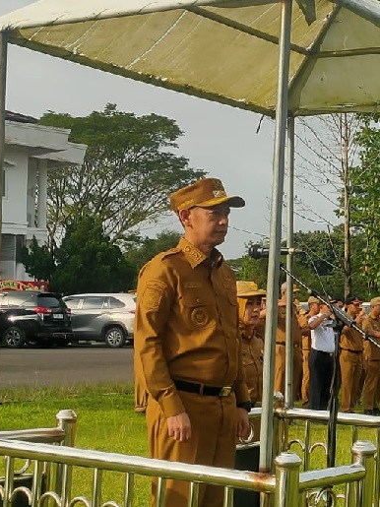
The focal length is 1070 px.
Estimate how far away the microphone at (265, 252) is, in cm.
437.9
